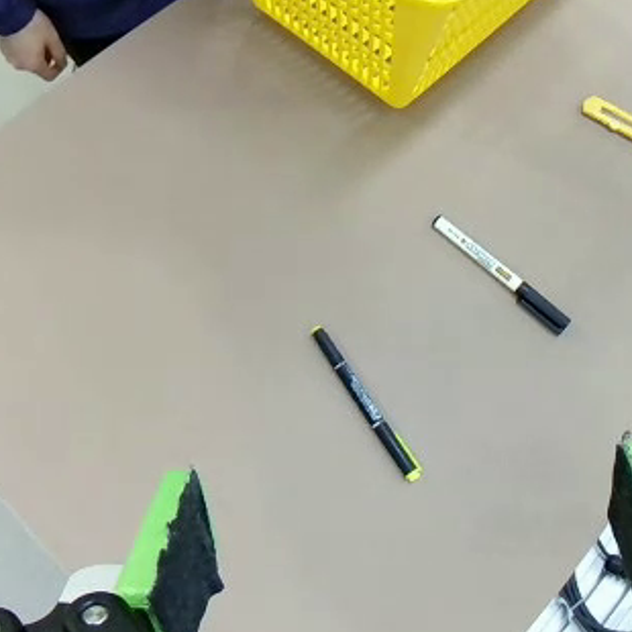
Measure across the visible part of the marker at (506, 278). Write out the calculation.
Actual span ≈ 13.5 cm
Endpoints: (436, 219), (563, 327)
Span in pixels = √((563 - 436)² + (327 - 219)²) = 167 px
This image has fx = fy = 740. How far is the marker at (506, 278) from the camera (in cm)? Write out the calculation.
Distance from the camera = focal length × actual span / span in pixels = 740 × 13.5 / 167 = 59.8 cm
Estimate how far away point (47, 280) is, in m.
0.551
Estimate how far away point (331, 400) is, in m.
0.532
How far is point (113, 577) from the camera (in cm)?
10.9
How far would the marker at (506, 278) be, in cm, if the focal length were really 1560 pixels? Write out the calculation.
Distance from the camera = focal length × actual span / span in pixels = 1560 × 13.5 / 167 = 126.1 cm
